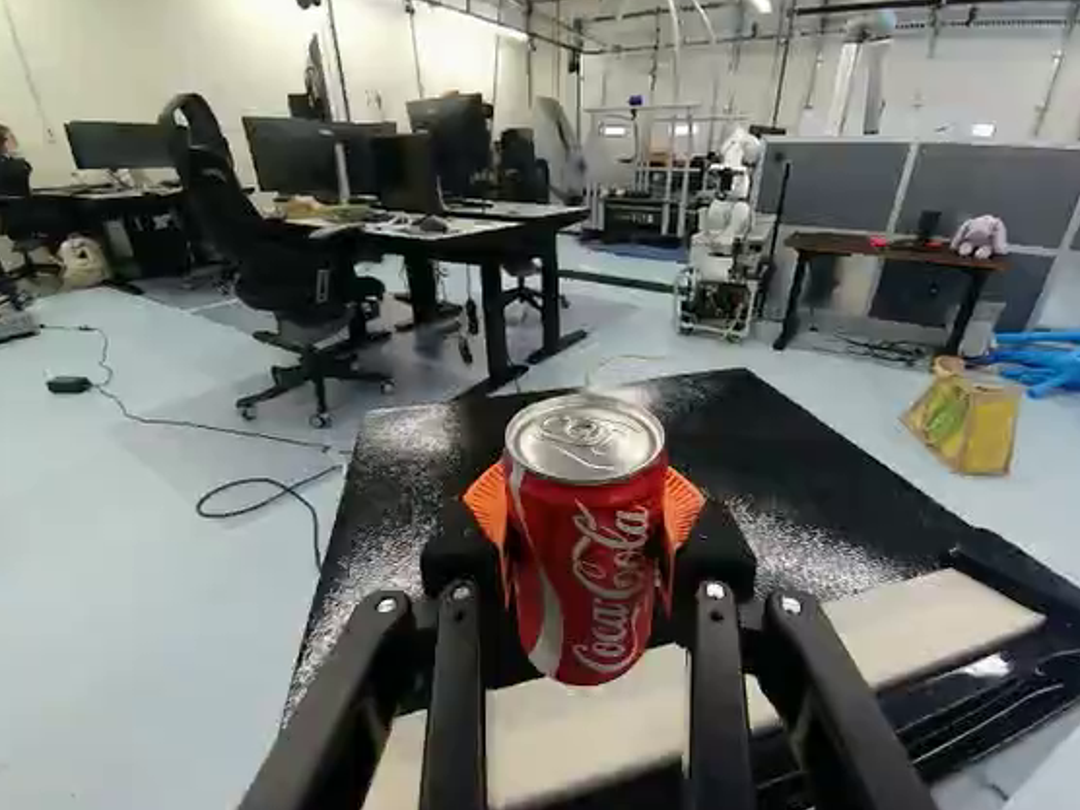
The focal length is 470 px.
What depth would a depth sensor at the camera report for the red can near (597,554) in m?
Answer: 0.154 m
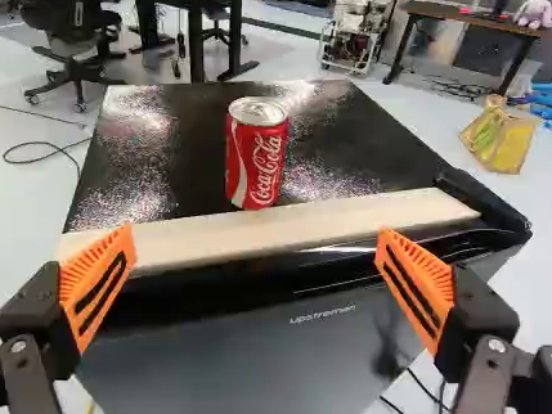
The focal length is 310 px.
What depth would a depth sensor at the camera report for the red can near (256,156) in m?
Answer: 0.280 m
